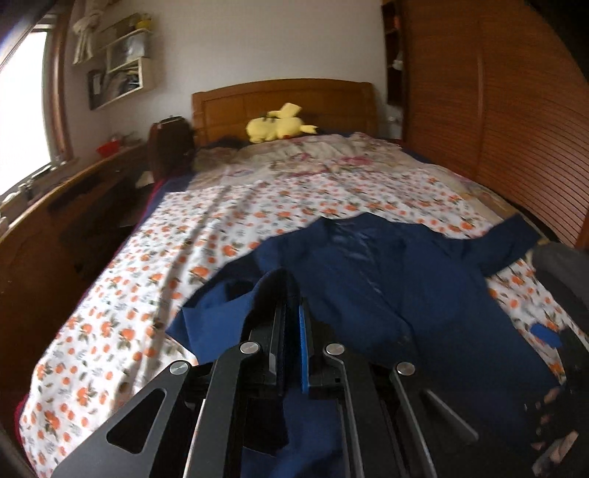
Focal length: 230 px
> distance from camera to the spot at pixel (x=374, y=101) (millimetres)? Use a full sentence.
The estimated depth of the spot at pixel (x=374, y=101) from the camera is 1545 mm.
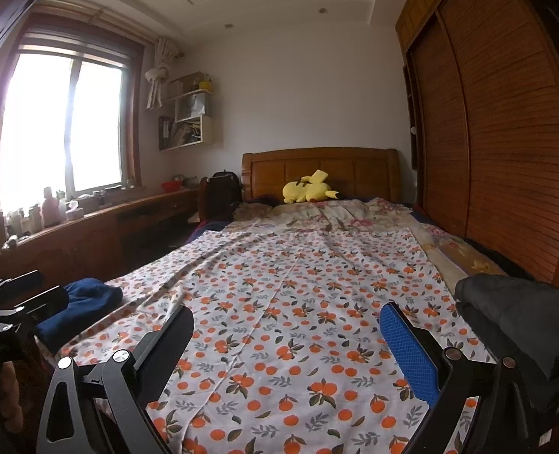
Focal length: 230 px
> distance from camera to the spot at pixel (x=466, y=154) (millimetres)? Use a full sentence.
The estimated depth of the spot at pixel (x=466, y=154) from the camera is 868 mm.
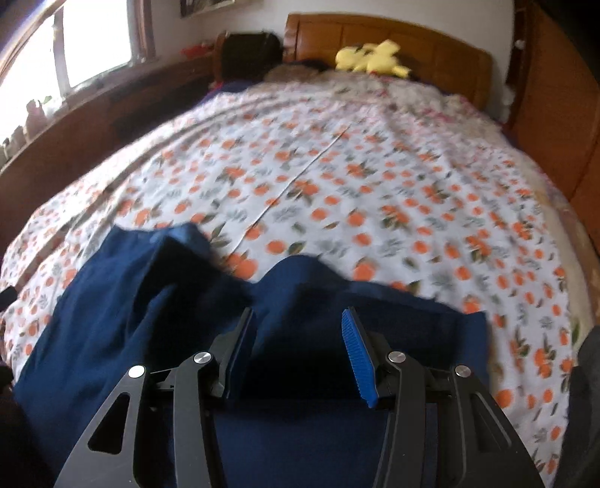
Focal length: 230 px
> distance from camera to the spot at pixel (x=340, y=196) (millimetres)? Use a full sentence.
The estimated depth of the spot at pixel (x=340, y=196) from the camera is 325 mm.
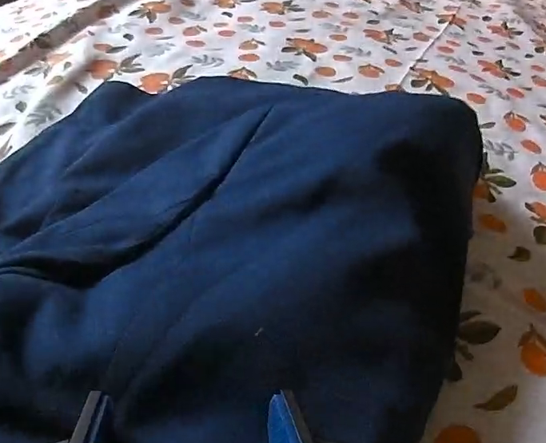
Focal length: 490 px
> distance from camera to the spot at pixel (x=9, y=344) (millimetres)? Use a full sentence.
The estimated depth of the spot at pixel (x=9, y=344) from the camera is 147 mm.
